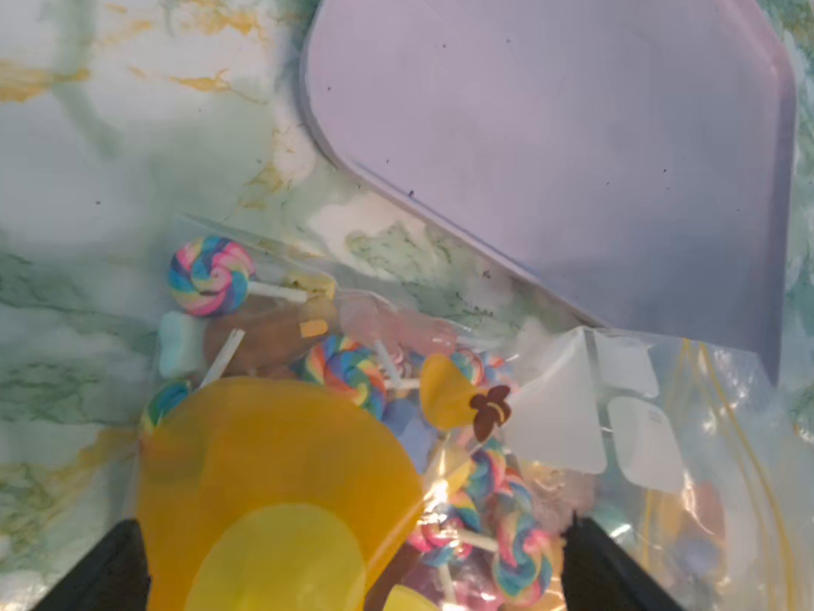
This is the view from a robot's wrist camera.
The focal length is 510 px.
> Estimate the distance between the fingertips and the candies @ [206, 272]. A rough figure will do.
I'd put it at 9 centimeters.
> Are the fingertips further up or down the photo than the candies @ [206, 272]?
In the photo, the fingertips appear further down.
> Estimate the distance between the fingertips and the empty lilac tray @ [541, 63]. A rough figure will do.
I'd put it at 24 centimeters.
